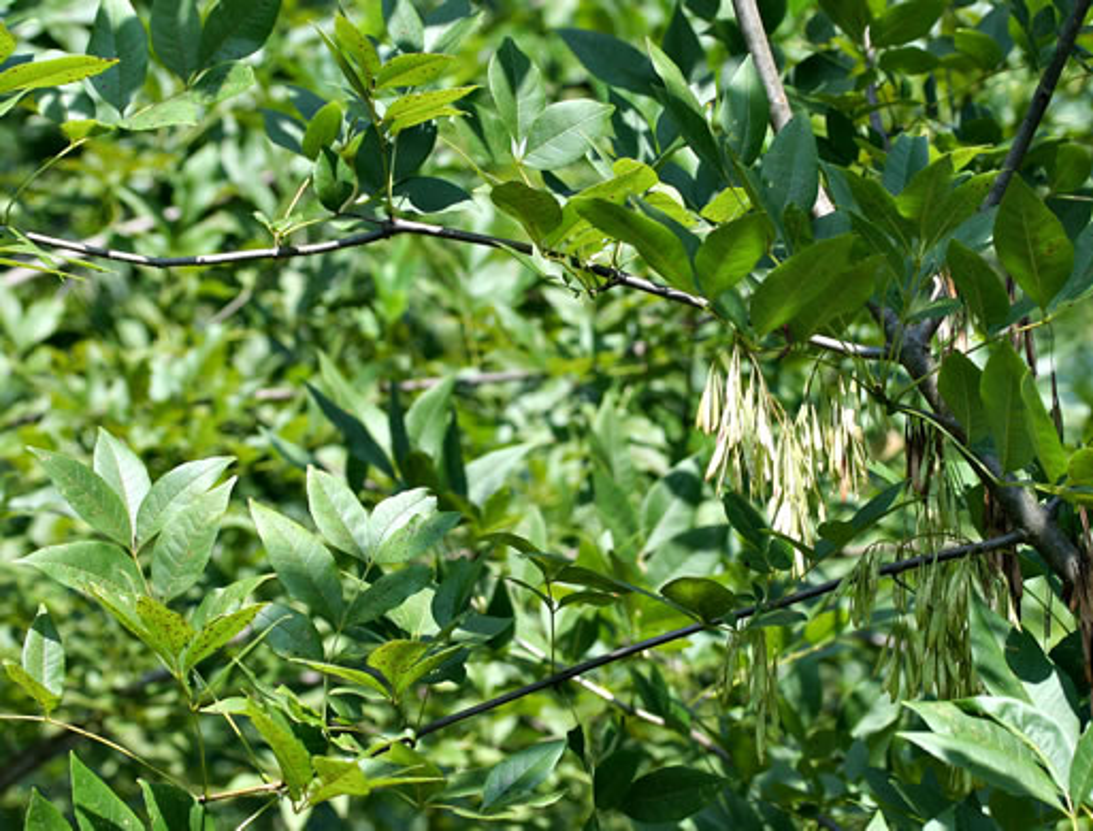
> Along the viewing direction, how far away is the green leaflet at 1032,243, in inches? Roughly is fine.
39 inches
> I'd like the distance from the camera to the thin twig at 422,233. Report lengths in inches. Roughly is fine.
44 inches
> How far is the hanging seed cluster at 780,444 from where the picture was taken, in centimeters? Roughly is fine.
107 centimeters
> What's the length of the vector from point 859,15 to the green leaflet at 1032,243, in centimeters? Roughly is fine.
35 centimeters
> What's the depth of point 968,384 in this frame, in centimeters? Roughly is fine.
102 centimeters
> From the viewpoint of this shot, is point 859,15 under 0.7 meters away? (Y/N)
N
